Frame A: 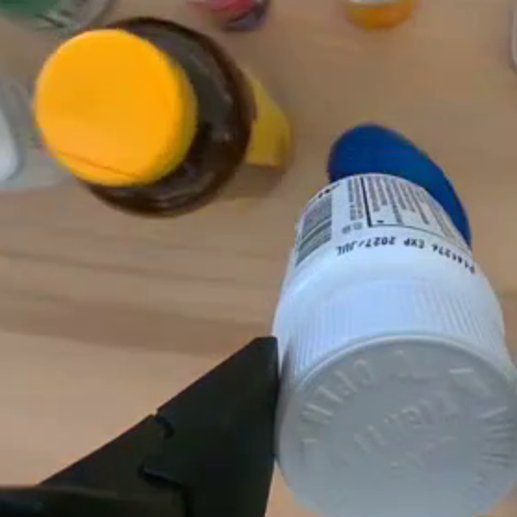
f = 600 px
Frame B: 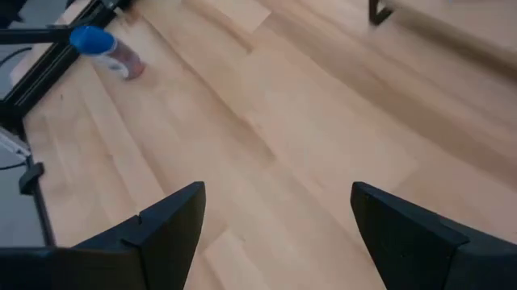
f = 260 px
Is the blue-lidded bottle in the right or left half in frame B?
Left

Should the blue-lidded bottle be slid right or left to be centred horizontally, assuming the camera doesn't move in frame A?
Left

